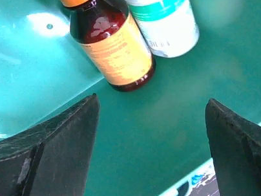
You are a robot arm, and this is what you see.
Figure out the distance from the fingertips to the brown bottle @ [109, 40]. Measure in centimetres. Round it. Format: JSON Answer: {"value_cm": 5}
